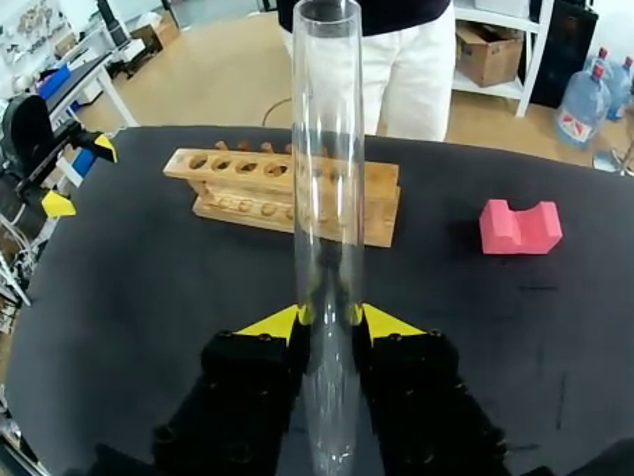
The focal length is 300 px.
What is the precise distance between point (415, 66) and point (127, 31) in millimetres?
3896

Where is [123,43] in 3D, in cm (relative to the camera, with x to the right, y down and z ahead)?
(-245.0, -223.0, 243.4)

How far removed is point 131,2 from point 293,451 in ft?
16.548

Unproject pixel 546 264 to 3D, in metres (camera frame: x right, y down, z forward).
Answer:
(0.236, 0.036, 0.239)

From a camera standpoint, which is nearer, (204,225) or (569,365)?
(569,365)

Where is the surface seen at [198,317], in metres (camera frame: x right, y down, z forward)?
(-0.125, 0.087, 0.290)

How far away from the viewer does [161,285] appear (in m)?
0.316

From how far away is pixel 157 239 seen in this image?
1.145 feet

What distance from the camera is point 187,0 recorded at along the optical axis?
3.118 meters

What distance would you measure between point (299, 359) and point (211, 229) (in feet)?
0.909

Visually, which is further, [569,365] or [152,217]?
[152,217]

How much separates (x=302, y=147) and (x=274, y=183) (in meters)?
0.157

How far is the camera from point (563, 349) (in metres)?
0.196

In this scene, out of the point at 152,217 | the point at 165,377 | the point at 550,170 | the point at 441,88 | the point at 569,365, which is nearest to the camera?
the point at 569,365

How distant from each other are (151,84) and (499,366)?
318.0cm

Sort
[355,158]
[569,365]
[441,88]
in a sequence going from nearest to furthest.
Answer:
[355,158] < [569,365] < [441,88]

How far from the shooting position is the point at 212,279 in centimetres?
30.8

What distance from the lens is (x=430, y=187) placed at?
1.020ft

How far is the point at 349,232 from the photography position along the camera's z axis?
94mm

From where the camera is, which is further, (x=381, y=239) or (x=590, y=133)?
(x=590, y=133)

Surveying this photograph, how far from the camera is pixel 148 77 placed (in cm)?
240.0

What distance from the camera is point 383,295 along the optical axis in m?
0.268

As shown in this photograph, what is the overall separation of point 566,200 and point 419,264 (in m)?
0.214
